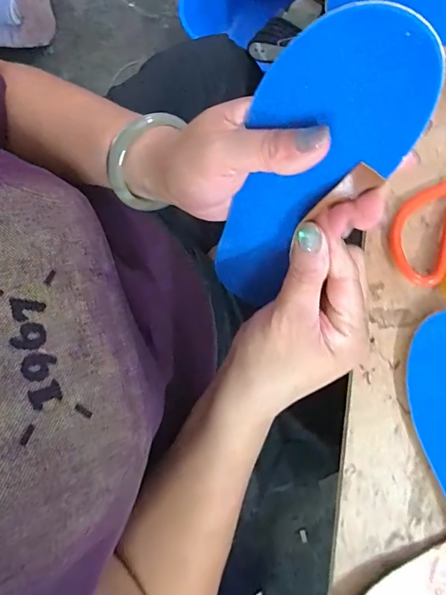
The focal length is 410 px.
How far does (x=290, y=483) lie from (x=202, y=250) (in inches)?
11.88

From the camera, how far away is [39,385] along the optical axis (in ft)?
0.701

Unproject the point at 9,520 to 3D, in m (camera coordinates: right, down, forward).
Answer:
(-0.080, 0.077, 0.197)

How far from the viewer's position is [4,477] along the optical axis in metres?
0.197

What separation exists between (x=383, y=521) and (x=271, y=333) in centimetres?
21.2

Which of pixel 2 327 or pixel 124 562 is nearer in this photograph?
pixel 2 327

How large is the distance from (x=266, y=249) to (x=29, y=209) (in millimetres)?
137

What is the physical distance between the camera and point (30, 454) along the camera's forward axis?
0.205 m

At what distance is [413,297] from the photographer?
1.132ft

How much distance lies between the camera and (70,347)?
226 mm

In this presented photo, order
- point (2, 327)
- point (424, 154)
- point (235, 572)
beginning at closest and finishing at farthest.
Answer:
1. point (2, 327)
2. point (424, 154)
3. point (235, 572)

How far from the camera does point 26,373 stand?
211 millimetres

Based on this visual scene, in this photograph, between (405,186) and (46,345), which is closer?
(46,345)

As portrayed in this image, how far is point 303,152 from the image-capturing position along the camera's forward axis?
17.4cm

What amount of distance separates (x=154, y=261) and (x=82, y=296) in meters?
0.137

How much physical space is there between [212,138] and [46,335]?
0.411ft

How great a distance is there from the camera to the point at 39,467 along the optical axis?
0.677ft

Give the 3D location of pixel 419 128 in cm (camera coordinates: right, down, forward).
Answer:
(8.1, -7.1, 14.8)

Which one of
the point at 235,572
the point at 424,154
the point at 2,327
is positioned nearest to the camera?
the point at 2,327

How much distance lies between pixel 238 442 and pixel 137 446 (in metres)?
0.071

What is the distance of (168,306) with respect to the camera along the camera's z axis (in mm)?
361

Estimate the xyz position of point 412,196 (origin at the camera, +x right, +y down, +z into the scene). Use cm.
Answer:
(16.9, -9.5, 33.7)
